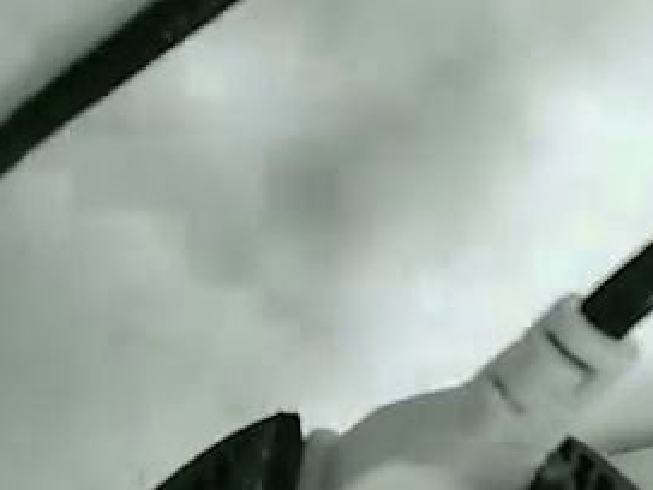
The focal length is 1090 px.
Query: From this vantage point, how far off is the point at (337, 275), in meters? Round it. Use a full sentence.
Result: The camera sees the point at (337, 275) at a depth of 0.14 m.
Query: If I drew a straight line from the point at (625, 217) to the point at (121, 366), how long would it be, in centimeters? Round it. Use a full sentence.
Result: A straight line from the point at (625, 217) to the point at (121, 366) would be 7 cm long.
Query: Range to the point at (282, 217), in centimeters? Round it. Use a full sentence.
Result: The point at (282, 217) appears at a camera distance of 14 cm.
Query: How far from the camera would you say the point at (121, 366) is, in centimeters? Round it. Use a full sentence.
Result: Along the camera's viewing axis, the point at (121, 366) is 15 cm out.
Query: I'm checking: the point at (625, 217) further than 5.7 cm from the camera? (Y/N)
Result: Y
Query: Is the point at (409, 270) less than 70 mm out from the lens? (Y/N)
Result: N
